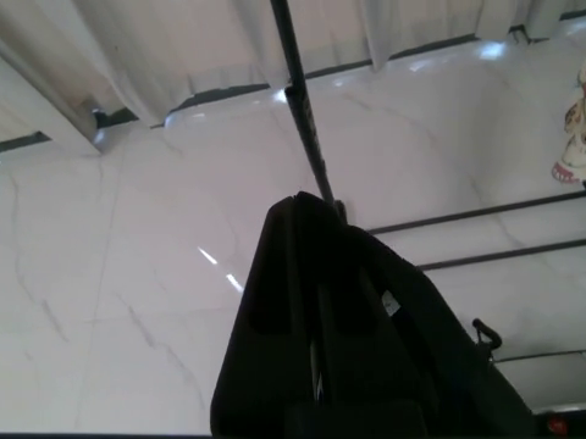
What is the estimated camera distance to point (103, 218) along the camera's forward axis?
153.5cm

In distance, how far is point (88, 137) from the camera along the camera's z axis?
165.0 cm

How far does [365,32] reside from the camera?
1.47 metres

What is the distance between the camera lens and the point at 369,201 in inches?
52.31

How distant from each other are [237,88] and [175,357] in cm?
109.2

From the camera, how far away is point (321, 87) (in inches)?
62.49

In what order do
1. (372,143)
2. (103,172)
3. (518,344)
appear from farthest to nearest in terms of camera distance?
(103,172) > (372,143) > (518,344)

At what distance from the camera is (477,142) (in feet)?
4.40

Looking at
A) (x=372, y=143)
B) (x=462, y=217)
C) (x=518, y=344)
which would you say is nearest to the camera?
(x=518, y=344)

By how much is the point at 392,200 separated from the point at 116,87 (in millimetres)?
1084

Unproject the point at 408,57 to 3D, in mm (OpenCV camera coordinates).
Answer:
(440, -623, 1554)

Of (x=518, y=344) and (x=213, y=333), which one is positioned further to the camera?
(x=213, y=333)

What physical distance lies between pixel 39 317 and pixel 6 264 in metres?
0.33

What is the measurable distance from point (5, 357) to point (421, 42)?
194.4 cm

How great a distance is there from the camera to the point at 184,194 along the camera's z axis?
150.6cm

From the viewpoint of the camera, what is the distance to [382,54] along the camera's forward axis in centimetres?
151.4

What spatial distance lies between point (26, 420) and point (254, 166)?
1.18 meters

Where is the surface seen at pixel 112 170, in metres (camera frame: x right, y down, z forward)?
(-0.770, -0.211, 1.634)

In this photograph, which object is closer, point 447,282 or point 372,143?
point 447,282

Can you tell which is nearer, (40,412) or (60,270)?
(40,412)

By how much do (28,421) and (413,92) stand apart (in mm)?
1764

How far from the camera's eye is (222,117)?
1.63 metres

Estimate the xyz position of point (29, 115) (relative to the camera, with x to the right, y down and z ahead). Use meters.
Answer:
(-1.026, -0.408, 1.458)
